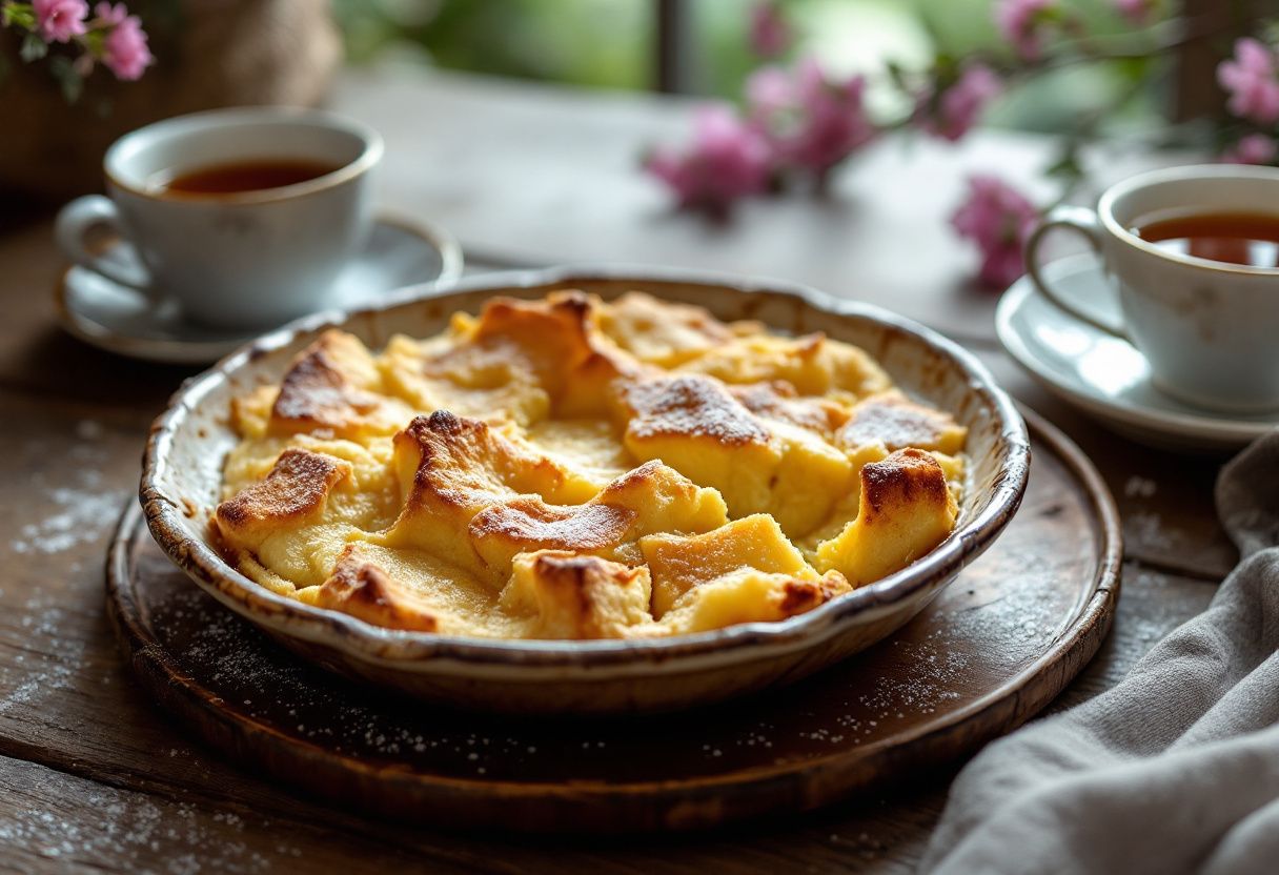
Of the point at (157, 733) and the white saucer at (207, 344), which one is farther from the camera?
The white saucer at (207, 344).
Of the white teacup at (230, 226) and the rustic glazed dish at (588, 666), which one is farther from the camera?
The white teacup.
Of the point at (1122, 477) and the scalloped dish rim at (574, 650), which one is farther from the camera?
The point at (1122, 477).
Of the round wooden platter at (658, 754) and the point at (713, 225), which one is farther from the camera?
The point at (713, 225).
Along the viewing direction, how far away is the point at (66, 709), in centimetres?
61 cm.
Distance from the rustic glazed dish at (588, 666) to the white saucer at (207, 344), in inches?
13 in.
